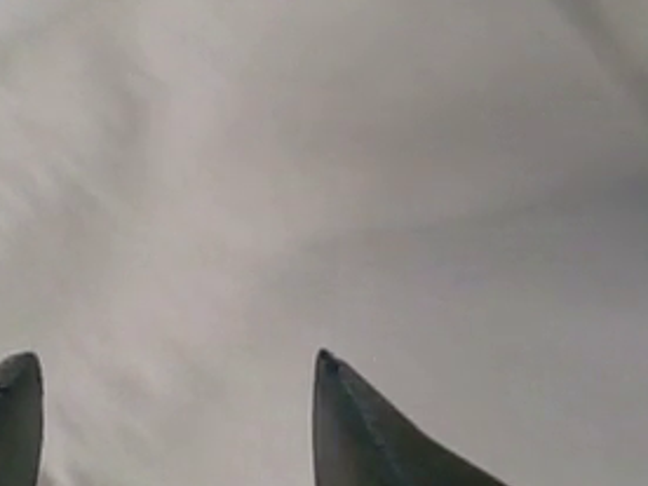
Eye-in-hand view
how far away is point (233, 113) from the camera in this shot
20.7 centimetres
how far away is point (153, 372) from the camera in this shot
22.8 centimetres
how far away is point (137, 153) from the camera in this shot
21.4 centimetres
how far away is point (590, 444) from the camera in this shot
21.0 centimetres
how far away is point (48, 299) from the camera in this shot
22.9 centimetres
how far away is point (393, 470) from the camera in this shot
9.7 centimetres
